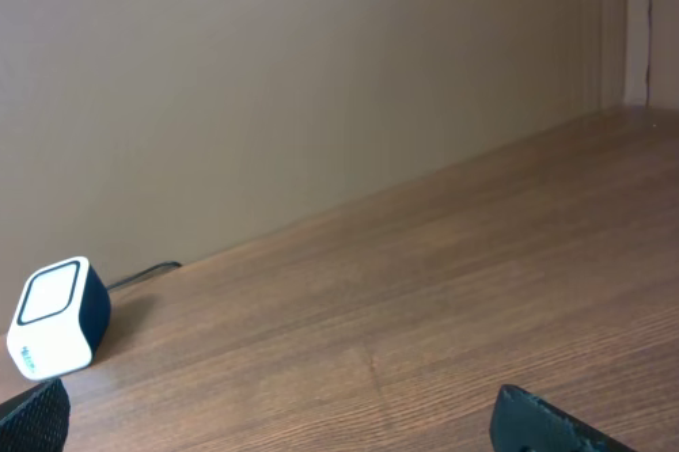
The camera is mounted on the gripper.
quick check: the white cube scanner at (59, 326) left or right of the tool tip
Pretty sure it's left.
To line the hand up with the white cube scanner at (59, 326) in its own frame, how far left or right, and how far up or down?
It's 238 millimetres left and 204 millimetres down in the gripper's frame.
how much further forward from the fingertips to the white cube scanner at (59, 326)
315 millimetres or so.
